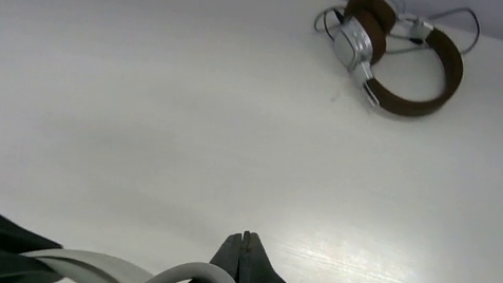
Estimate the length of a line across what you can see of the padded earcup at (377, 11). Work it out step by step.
Physical size ≈ 6.9 cm
Endpoints: (350, 0), (396, 19)
Size in pixels = √((396 − 350)² + (19 − 0)²) = 50 px
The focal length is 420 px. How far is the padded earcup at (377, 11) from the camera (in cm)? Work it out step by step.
Depth = focal length × physical size / size in pixels = 420 × 6.9 / 50 = 58.0 cm
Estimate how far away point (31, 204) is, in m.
0.532
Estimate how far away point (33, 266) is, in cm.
25.3
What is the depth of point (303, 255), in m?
0.508
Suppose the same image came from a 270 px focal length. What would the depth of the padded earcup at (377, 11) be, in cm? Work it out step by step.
Depth = focal length × physical size / size in pixels = 270 × 6.9 / 50 = 37.3 cm
